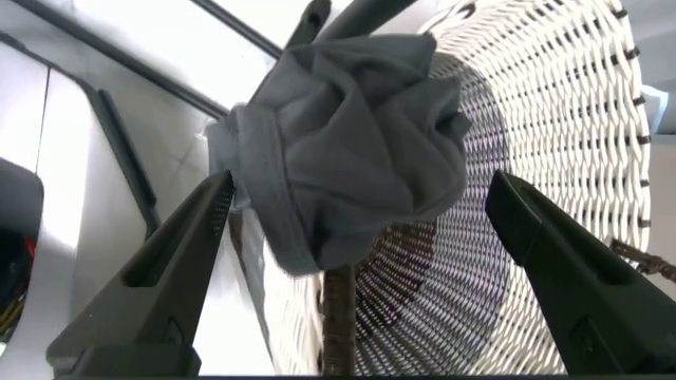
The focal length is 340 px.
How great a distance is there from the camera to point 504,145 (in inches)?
16.34

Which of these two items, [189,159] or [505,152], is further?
[189,159]

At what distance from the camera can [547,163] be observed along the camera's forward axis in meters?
0.369

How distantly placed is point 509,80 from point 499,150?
8.9 cm

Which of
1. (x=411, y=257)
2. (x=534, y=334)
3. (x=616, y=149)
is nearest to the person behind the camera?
(x=616, y=149)

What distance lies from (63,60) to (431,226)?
60.8cm

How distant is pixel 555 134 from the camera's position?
0.354 m

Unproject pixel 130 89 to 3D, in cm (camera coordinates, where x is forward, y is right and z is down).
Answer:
(52.4, -31.5, -15.3)

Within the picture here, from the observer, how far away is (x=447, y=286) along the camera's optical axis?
513 millimetres

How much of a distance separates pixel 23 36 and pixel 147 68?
6.08 inches

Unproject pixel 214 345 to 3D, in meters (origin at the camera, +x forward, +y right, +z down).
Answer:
(0.608, -0.215, 0.283)

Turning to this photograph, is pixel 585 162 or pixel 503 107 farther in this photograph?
pixel 503 107

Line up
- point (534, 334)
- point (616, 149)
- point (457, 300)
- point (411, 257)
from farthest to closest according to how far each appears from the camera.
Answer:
point (411, 257), point (457, 300), point (534, 334), point (616, 149)

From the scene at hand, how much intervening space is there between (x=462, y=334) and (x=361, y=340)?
15.7cm

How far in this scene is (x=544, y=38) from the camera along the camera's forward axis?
0.315m

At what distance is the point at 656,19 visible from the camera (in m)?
0.736

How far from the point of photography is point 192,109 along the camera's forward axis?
0.558 m

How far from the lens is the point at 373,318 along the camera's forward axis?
56.8 centimetres

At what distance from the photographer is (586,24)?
285mm

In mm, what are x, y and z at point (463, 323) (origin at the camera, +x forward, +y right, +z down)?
(460, 174, 184)

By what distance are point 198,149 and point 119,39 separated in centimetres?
19.5

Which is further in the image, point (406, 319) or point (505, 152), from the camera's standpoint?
point (406, 319)
